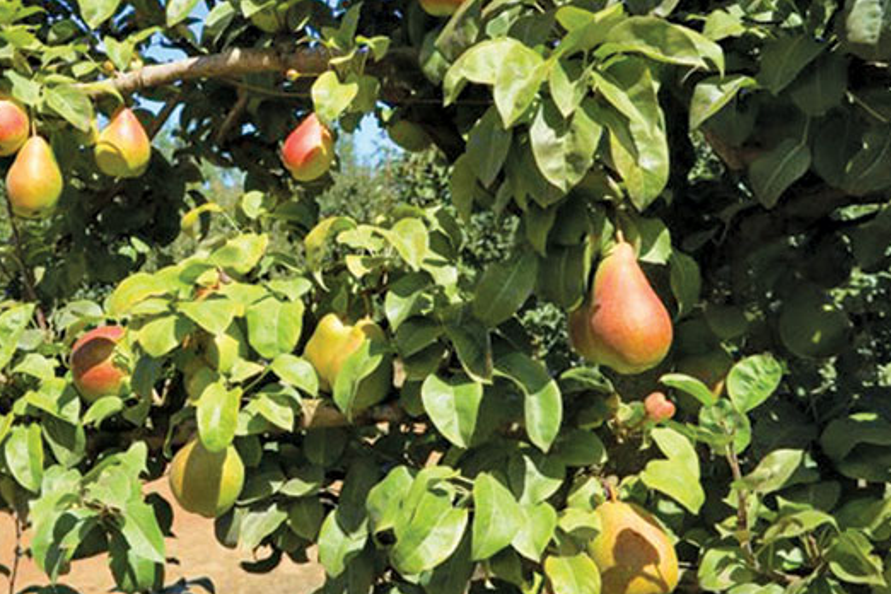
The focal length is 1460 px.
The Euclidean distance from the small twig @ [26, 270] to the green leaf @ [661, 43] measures 83.2 centimeters.
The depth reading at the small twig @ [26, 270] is 158.0 centimeters.
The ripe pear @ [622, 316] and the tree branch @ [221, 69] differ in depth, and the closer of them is the ripe pear.
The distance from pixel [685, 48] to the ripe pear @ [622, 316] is 20.5 centimeters.
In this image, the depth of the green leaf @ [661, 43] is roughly 98.5 centimeters.
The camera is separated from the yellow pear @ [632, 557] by 111.2 centimeters.
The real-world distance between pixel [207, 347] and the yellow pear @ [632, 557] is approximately 37.5 centimeters.
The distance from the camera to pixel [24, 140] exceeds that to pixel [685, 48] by 41.2 centimeters.
